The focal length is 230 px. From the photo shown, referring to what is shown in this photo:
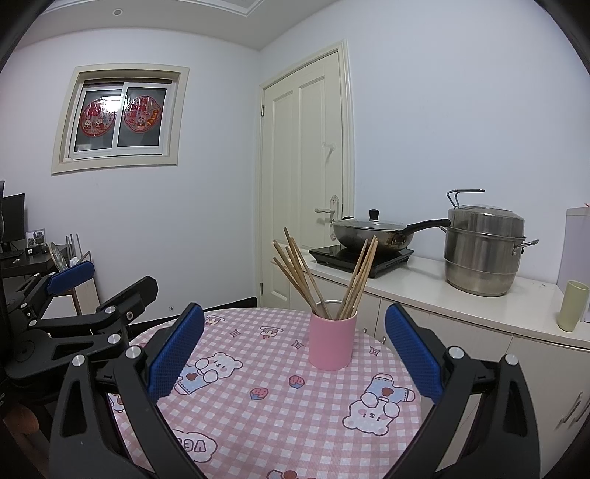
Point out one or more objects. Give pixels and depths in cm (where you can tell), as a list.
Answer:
- lidded wok (373, 230)
- closed door (306, 184): 143.1 cm
- steel steamer pot (483, 251): 44.2 cm
- pale green cup (571, 310)
- pink cup (333, 340): 34.2 cm
- pink checked cloth (280, 415): 25.1 cm

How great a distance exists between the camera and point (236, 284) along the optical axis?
190.5 centimetres

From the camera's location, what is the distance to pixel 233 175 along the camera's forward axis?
175.3cm

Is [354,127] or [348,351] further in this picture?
[354,127]

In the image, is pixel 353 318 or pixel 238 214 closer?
pixel 353 318

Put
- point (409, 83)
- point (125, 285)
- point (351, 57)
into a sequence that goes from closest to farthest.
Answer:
point (409, 83), point (351, 57), point (125, 285)

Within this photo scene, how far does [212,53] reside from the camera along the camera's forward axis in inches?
55.01

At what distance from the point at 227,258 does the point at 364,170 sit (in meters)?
1.27

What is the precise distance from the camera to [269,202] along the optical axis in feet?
5.75

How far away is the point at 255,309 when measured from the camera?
59.3 cm

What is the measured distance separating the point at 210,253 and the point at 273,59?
177.8 centimetres

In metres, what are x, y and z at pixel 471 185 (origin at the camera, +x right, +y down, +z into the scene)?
(0.715, -0.220, 0.696)

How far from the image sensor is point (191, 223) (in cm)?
159.9

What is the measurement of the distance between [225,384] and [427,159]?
1.05 metres

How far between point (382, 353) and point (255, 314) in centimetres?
32.8

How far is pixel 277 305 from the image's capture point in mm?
1818

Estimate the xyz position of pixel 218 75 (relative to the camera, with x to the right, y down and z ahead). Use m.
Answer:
(-0.643, -1.408, 1.497)

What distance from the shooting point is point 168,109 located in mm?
1377
